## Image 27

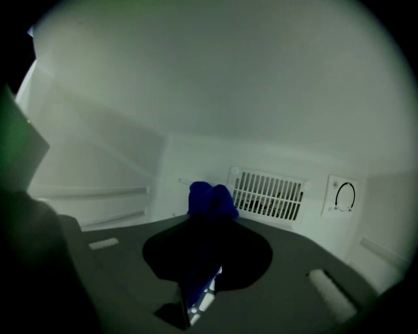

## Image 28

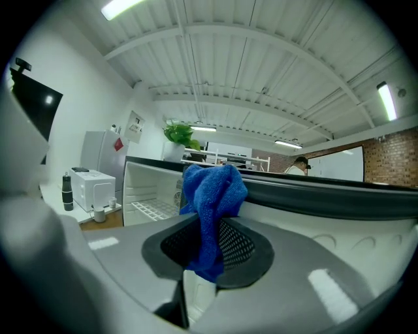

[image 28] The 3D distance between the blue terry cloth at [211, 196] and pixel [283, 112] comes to 294.8 centimetres.
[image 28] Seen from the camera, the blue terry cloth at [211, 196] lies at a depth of 9.0 centimetres.
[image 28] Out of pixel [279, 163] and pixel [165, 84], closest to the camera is pixel [165, 84].
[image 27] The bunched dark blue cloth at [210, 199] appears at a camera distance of 10.3 centimetres.
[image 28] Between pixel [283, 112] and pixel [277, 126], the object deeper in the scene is pixel [277, 126].
